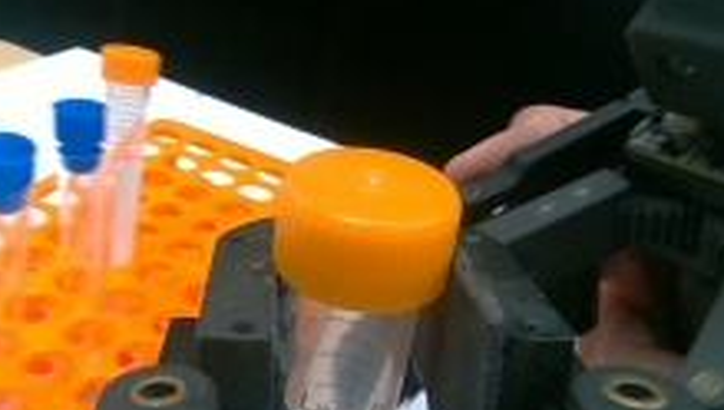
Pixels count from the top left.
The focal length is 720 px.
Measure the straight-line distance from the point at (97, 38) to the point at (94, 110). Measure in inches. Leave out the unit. 51.1
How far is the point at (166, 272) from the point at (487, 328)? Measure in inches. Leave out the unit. 9.1
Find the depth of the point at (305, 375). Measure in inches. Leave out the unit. 3.5
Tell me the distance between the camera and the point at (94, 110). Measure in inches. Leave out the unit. 8.5
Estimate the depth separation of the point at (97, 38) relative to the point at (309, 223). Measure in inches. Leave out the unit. 51.7
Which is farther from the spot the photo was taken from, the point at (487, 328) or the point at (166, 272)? point at (166, 272)
